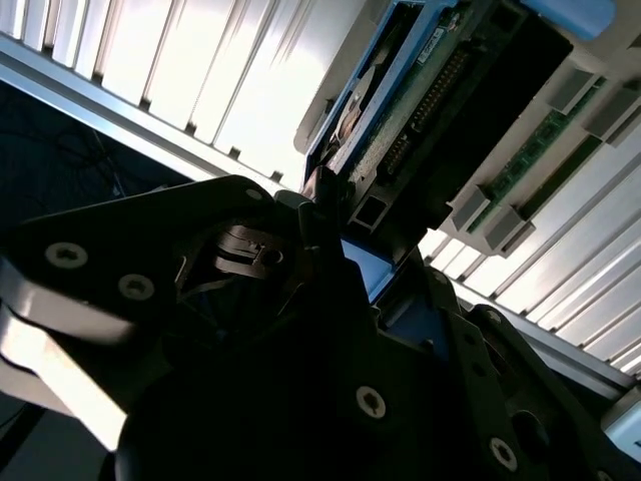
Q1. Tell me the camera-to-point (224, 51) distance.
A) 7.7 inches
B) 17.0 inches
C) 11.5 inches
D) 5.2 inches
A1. C)

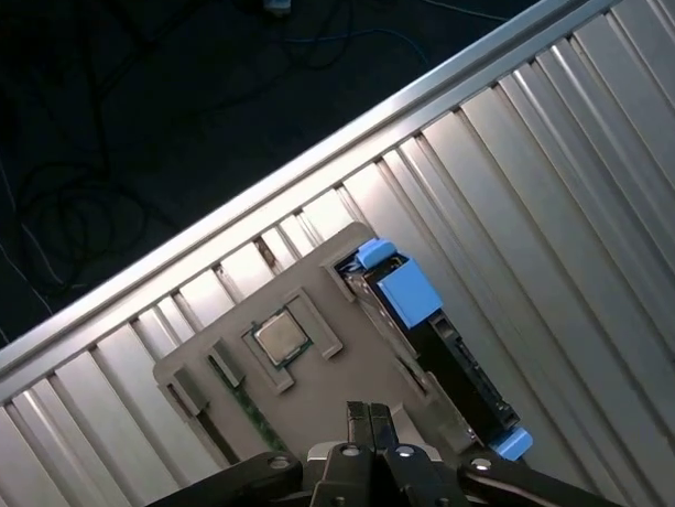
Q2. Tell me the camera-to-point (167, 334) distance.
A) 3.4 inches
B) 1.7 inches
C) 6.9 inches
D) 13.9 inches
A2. D)

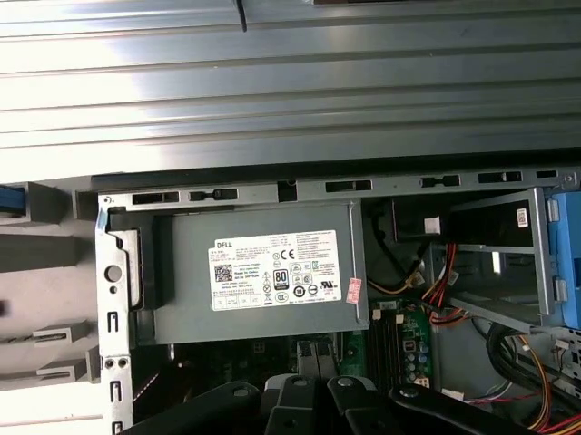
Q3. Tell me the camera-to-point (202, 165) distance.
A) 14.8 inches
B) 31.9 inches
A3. A)

